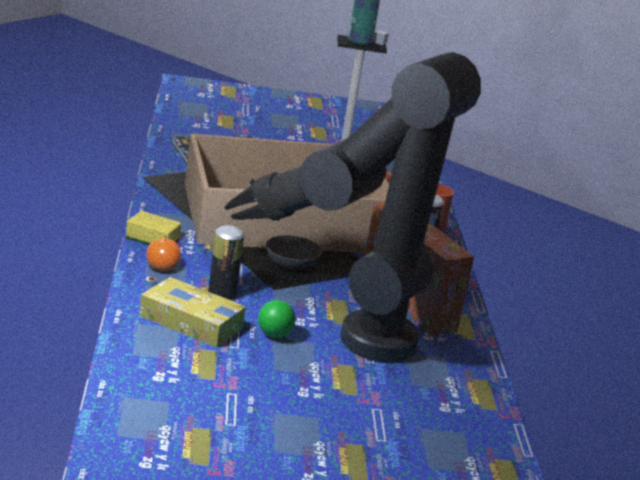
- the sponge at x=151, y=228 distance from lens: 2.45 metres
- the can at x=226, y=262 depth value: 2.26 metres
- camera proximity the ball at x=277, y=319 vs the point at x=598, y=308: the ball at x=277, y=319
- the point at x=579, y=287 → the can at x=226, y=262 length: 2.71 metres
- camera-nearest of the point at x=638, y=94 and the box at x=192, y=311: the box at x=192, y=311
